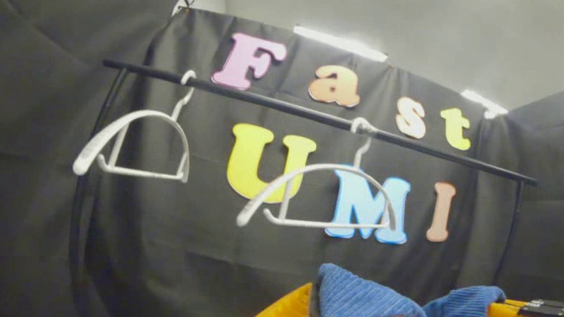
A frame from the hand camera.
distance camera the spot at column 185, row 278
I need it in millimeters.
~840 mm
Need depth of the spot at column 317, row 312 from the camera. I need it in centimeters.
~10.2 cm
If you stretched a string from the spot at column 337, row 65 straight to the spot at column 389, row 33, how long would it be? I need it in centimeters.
~161.7 cm
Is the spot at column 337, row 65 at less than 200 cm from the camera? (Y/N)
Y
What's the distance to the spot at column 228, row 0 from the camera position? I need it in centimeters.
~264.4 cm
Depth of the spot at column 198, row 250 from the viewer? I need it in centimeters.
~88.2 cm
